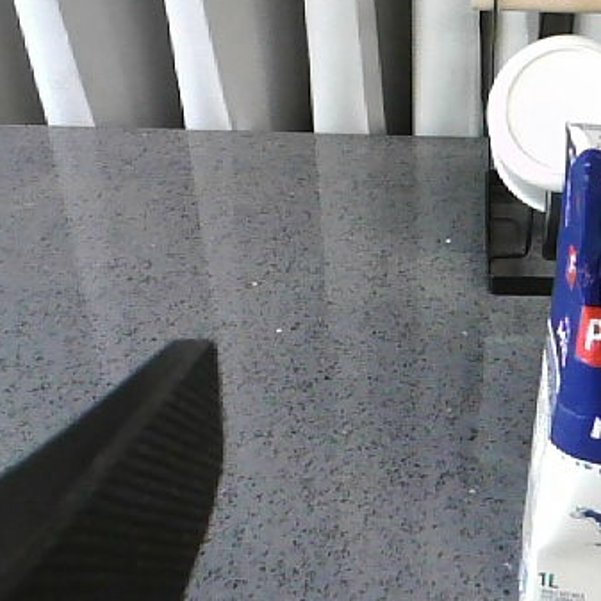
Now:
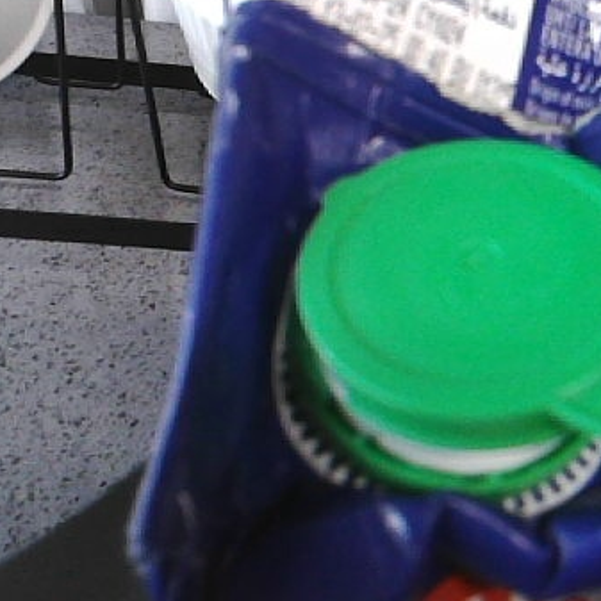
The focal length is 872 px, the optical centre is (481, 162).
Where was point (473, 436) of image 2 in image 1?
moved
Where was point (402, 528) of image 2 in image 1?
moved
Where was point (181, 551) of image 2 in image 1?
on the gripper
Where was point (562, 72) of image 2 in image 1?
moved
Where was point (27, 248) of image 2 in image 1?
hidden
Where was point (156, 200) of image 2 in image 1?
out of view
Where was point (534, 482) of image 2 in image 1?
moved
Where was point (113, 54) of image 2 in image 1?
hidden
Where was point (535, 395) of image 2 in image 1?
moved
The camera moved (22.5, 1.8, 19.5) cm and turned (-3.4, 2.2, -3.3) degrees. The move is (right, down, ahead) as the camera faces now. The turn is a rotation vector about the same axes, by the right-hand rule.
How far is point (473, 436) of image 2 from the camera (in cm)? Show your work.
Same point in image 1: it moved, so can't triangulate
Estimated depth ≈ 6.7 cm
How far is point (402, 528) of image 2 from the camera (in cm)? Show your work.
Same point in image 1: it moved, so can't triangulate
Estimated depth ≈ 6.8 cm
